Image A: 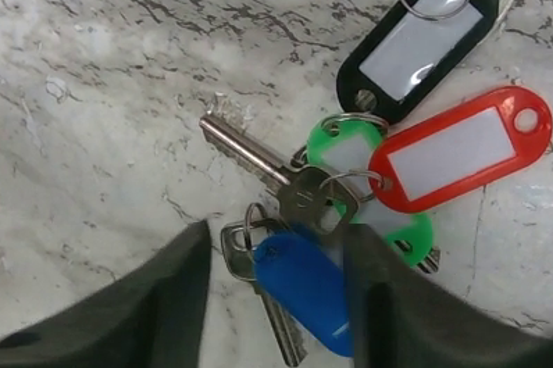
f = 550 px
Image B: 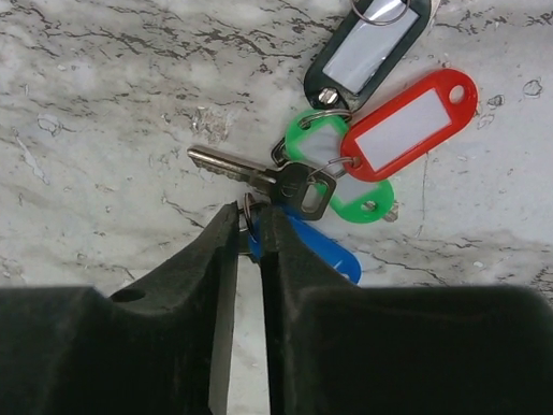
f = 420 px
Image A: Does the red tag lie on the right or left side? right
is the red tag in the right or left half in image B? right
